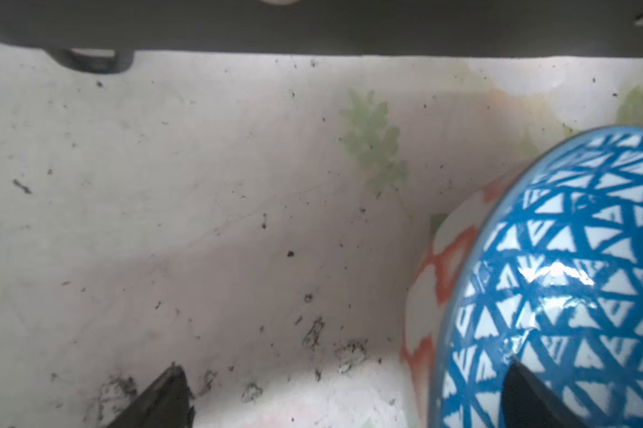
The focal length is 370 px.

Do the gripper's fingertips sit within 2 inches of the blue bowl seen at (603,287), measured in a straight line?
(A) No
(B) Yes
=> A
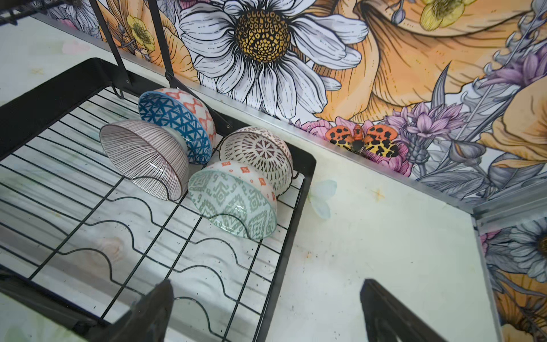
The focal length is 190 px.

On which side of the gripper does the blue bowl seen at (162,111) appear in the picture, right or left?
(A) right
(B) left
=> B
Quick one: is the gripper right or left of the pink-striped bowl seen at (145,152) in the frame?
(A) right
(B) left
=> A
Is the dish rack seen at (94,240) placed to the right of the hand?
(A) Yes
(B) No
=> B
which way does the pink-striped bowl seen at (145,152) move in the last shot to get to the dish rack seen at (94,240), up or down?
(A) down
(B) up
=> A
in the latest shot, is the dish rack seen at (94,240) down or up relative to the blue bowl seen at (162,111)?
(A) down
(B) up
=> A
